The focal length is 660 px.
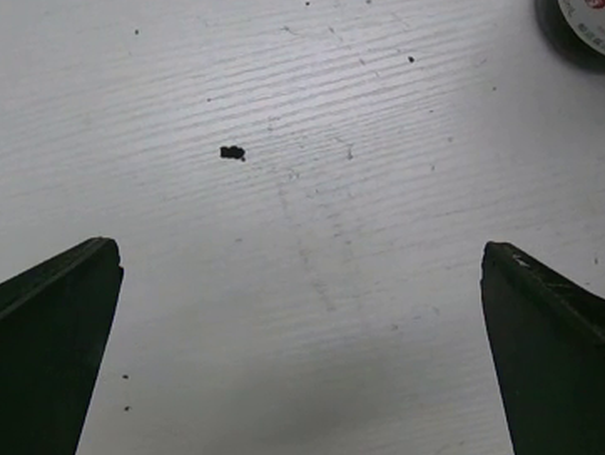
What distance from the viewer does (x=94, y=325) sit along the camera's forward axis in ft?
0.46

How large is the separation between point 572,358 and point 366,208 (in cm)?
18.2

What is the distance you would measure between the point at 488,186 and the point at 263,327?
0.11 meters

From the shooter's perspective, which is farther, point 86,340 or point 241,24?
point 241,24

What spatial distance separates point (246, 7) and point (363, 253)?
0.379 feet

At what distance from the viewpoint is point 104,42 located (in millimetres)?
274

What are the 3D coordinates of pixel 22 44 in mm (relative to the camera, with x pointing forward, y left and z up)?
(273, 118, 77)

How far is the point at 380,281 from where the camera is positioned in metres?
0.28

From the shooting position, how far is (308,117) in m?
0.28

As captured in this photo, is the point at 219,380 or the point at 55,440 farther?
the point at 219,380

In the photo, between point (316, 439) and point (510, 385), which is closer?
point (510, 385)

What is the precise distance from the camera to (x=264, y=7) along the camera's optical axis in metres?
0.28

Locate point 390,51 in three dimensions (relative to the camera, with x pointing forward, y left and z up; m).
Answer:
(0.276, -0.038, 0.076)

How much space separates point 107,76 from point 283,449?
0.560ft

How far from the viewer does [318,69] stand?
0.905 feet

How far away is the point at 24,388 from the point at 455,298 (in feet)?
0.66

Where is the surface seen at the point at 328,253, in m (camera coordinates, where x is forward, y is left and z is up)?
(0.275, -0.011, -0.010)

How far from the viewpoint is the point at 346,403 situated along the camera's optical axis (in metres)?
0.28

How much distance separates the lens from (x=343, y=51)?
0.906 ft

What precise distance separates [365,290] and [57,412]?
16.9cm

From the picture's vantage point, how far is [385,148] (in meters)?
0.28
